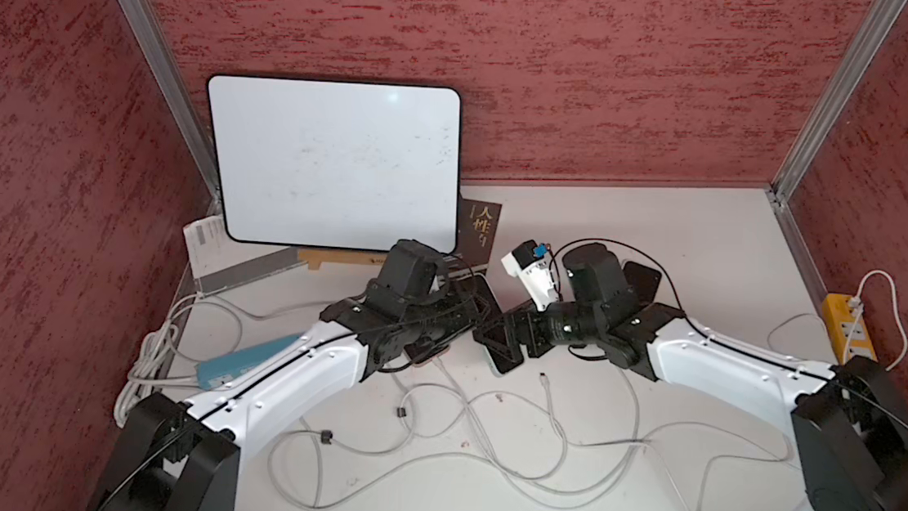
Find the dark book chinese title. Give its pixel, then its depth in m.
(479, 218), 1.160 m
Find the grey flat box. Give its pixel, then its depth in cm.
(221, 266), 108.6 cm
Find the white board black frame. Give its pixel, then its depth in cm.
(301, 162), 100.7 cm
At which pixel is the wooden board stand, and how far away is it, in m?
(315, 258), 1.088 m
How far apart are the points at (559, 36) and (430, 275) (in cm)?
53.5
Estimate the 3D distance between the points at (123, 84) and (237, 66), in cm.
18.5
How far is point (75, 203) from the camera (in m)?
0.828
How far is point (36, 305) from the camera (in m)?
0.754
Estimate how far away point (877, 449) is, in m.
0.487
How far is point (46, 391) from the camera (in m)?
0.777
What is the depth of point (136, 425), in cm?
45.0
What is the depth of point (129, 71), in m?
0.969
